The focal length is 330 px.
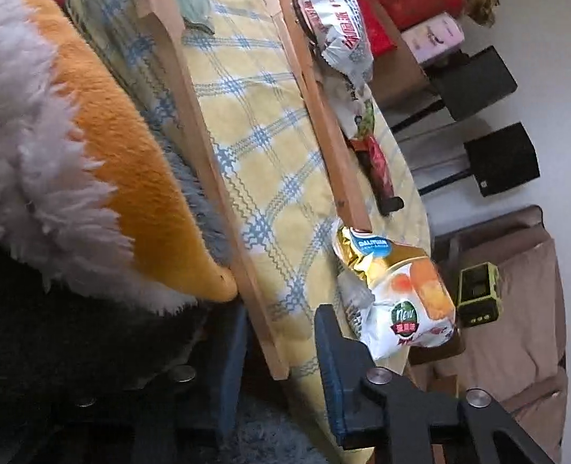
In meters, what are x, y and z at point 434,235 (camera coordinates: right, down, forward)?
(0.557, 0.016, 1.145)

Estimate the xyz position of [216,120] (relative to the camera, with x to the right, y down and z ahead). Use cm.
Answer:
(-2.6, -4.2, 11.9)

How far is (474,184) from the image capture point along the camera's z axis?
105.7 cm

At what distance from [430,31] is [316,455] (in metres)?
0.891

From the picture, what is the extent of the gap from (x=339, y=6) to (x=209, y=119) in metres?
0.162

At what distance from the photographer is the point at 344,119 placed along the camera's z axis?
24.4 cm

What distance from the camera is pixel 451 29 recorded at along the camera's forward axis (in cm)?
64.4

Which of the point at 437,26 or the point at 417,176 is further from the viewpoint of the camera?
the point at 417,176

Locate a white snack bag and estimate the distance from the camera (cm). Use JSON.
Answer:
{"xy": [338, 26], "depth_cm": 19.4}

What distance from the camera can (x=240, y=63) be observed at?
0.159m

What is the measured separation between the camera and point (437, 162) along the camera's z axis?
107.6 cm

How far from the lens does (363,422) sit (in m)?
0.065

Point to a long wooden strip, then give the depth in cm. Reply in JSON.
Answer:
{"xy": [317, 95], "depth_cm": 20.5}

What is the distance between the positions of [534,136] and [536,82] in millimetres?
197

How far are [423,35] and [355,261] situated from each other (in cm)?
79.9

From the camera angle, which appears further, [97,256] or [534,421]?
[534,421]

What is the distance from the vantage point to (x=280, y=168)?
0.153 metres

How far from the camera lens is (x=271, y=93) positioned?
0.576 ft

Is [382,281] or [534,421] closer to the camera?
[382,281]
